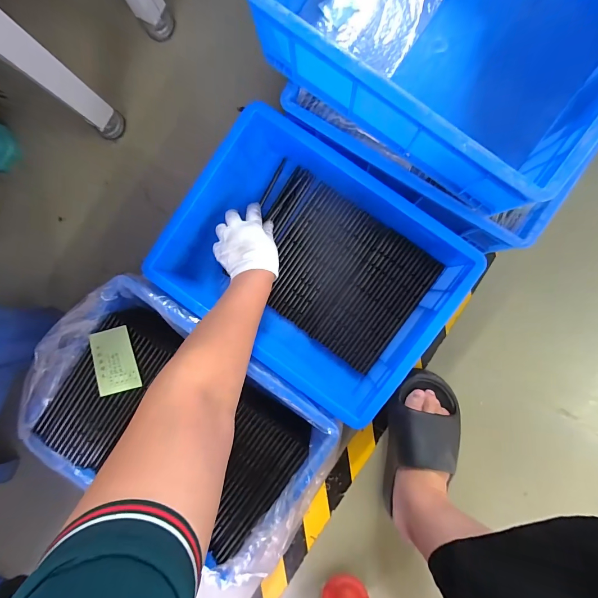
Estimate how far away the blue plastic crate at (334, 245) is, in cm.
50.4
